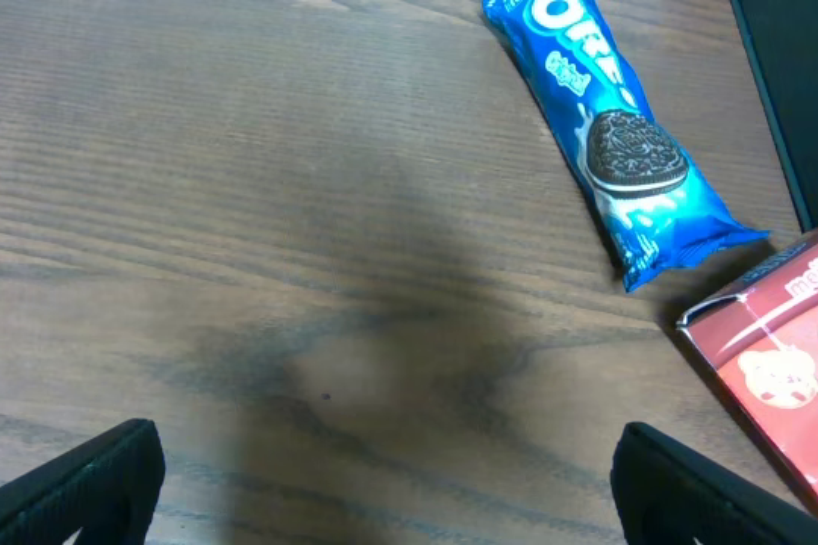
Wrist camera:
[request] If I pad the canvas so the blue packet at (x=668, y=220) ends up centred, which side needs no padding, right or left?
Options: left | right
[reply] left
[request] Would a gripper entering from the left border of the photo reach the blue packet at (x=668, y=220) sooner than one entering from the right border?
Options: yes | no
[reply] no
